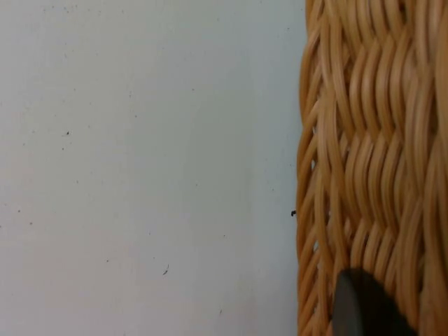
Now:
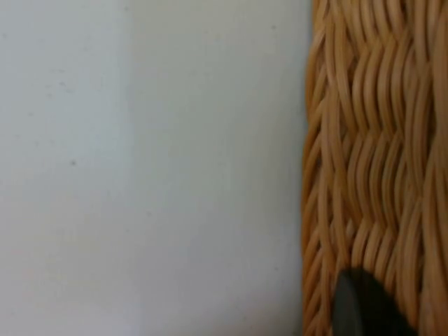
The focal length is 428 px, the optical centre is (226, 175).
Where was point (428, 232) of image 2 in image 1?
moved
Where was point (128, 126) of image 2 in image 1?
[217, 74]
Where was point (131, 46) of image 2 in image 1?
[218, 34]
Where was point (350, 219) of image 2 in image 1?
moved
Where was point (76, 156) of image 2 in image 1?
[195, 86]
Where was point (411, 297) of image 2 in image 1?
on the gripper
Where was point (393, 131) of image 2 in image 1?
moved
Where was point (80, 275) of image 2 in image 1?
[197, 146]
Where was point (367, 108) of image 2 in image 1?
moved
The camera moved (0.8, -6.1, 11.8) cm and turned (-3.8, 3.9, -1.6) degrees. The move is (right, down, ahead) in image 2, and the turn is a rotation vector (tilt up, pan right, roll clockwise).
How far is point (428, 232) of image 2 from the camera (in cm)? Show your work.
In image 1: it moved, so can't triangulate
Depth ≈ 9.0 cm
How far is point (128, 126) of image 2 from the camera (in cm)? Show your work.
In image 1: (217, 74)
Lens distortion: small
Without the rotation = (217, 74) rotated by (3.8, -3.9, 1.6) degrees = (191, 42)
Disparity in y = 42 - 126 = -84 px
Pixels from centre = 42 - 175 = -133 px
Depth = (focal length · move down - pixels from centre · move ahead) / disparity = (428 · (-6.1) - (-133) · 11.8) / (-84) = (-2610.8 - (-1569.4)) / (-84) = -1041.4 / (-84) = 12.4 cm
